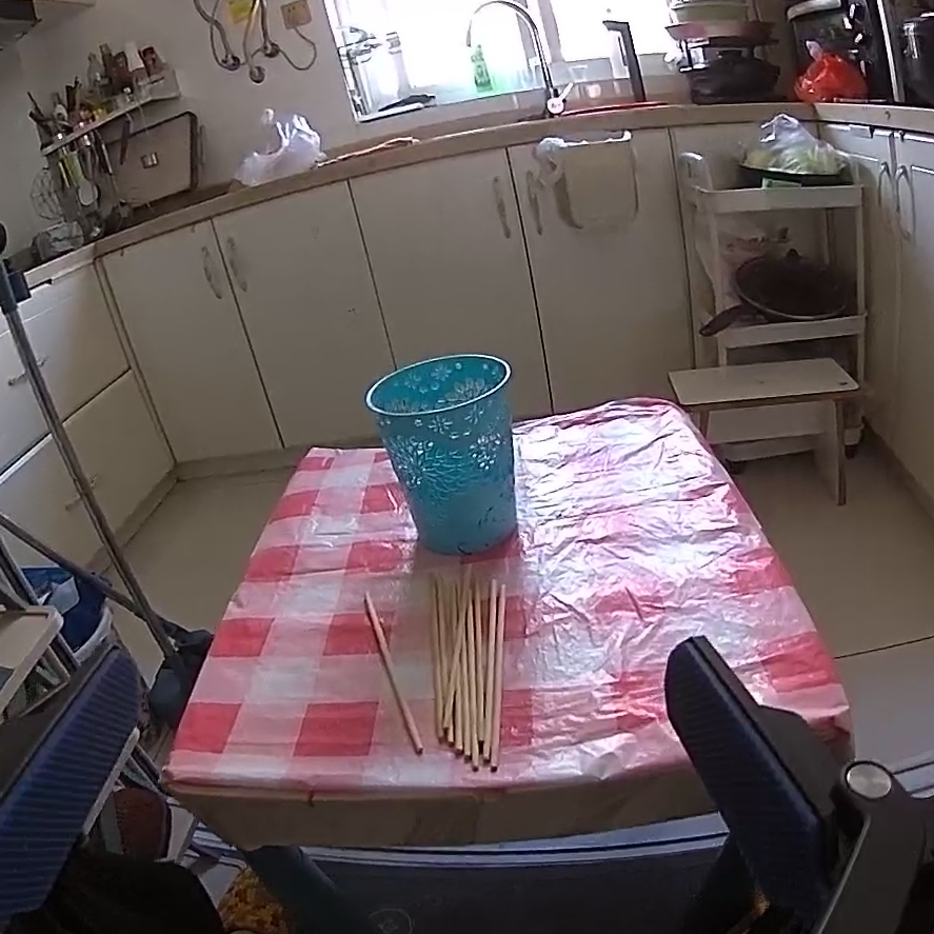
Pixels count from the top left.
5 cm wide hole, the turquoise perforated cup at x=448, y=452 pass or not nope
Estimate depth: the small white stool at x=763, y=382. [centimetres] roughly 112.1 cm
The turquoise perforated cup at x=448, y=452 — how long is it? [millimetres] roughly 196 mm
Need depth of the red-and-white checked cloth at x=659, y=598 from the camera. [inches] roughly 19.4 in
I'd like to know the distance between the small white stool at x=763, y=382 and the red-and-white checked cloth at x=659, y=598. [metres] roughly 0.845 m
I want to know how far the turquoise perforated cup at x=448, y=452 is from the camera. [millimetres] roughly 554 mm
